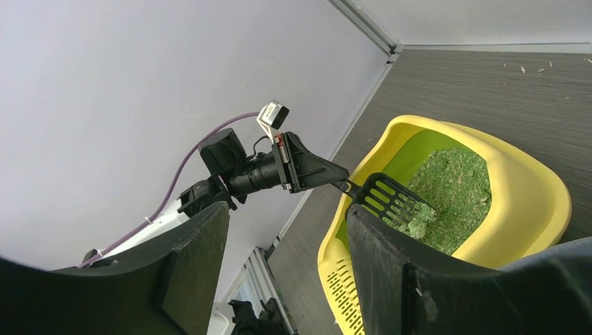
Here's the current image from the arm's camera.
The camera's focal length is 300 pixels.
end effector tip to the shallow yellow plastic litter box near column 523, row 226 distance: 0.30 m
